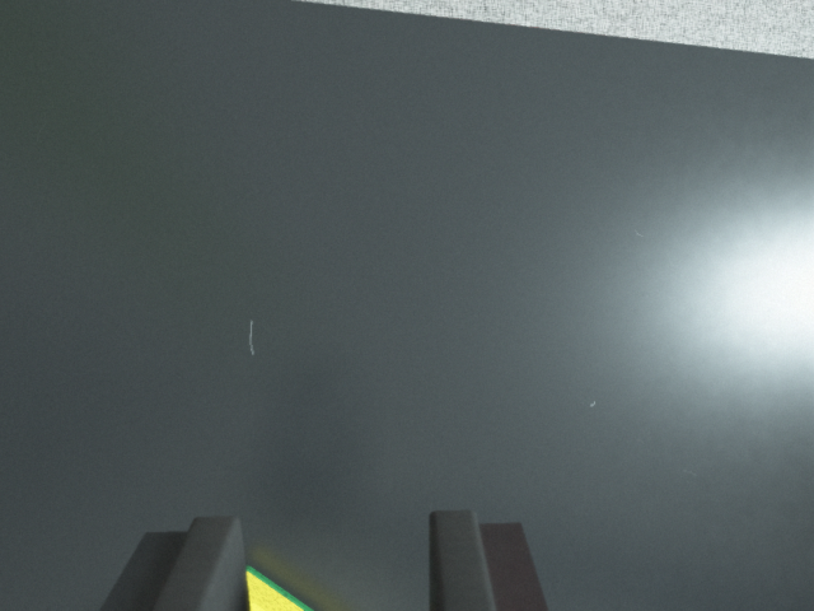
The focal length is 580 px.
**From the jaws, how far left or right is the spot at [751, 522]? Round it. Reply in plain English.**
Close to 7 inches right.

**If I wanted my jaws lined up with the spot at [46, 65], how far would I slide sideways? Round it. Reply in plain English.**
Should be 5 inches left.

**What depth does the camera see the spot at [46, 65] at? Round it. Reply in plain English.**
About 10 inches from the camera.

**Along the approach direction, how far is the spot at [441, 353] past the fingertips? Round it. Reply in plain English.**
Estimated 6 inches.

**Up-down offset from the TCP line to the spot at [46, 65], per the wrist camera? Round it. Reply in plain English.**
Shift 3 inches up to line up.

